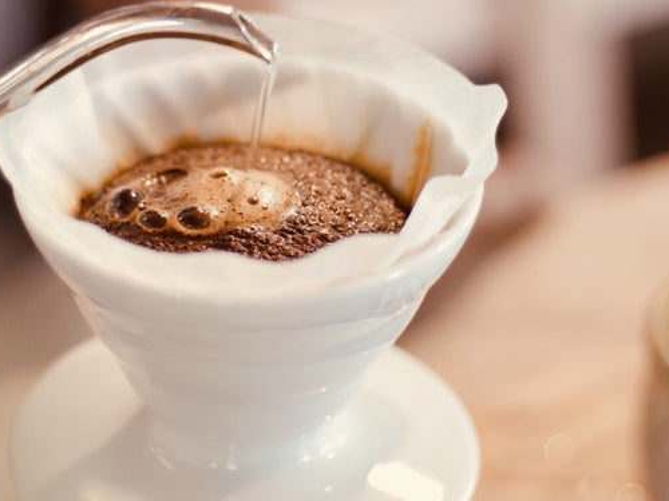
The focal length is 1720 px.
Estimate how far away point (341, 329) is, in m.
0.367
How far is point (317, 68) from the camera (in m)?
0.427
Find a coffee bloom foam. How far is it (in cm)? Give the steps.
Pixel: (202, 199)
Edges: (106, 202), (297, 198)
Size in pixels = √((297 − 106)² + (202 − 198)²) = 191 px
Actual size ≈ 4.5 cm
Distance = focal length × actual size / size in pixels = 1720 × 4.5 / 191 = 40.5 cm
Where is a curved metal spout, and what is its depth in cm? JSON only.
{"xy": [36, 80], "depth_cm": 39.3}
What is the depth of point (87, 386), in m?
0.439
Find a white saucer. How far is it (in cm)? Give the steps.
Pixel: (351, 468)
Edges: (10, 440), (475, 448)
Size in pixels = √((475 − 10)² + (448 − 440)²) = 465 px
Actual size ≈ 11.4 cm
Distance = focal length × actual size / size in pixels = 1720 × 11.4 / 465 = 42.2 cm
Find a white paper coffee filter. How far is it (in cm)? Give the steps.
Pixel: (217, 104)
Edges: (0, 164), (494, 128)
Size in pixels = √((494 − 0)² + (164 − 128)²) = 495 px
Actual size ≈ 12.0 cm
Distance = focal length × actual size / size in pixels = 1720 × 12.0 / 495 = 41.7 cm
